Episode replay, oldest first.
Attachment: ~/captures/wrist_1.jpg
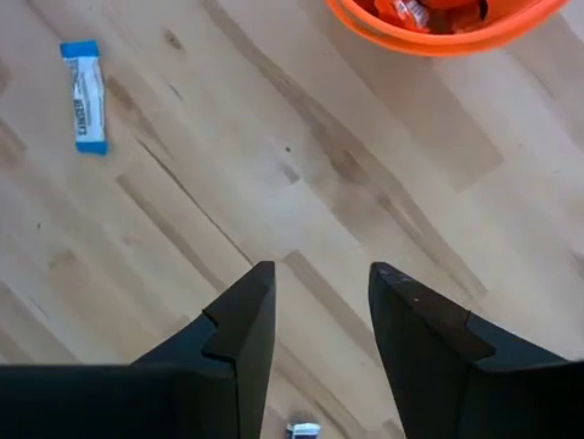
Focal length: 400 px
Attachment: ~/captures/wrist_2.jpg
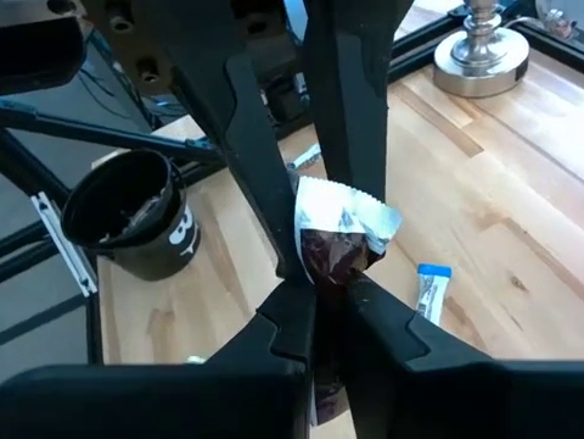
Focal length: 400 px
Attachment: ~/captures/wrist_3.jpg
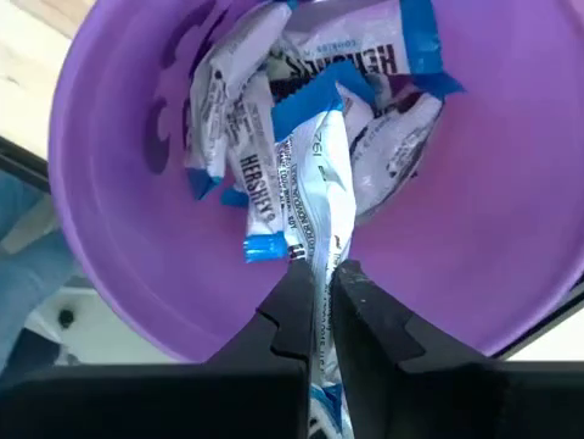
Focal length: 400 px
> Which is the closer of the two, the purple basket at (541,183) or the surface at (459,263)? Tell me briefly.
the purple basket at (541,183)
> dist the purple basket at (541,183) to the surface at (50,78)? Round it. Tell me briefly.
23 cm
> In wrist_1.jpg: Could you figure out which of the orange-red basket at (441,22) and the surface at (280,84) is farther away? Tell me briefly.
The surface at (280,84), by depth.
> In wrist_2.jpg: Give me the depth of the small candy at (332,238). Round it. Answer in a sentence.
It's about 9 cm away.
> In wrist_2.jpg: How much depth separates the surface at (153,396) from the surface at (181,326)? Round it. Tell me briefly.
Just about 44 cm.
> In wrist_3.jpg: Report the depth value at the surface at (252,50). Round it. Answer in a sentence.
That's 14 cm.
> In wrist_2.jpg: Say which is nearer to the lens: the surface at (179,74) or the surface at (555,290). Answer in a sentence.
The closer one is the surface at (179,74).
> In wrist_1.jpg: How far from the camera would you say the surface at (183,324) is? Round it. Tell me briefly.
Somewhere near 39 cm.
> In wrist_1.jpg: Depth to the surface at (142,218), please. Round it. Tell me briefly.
Somewhere near 37 cm.
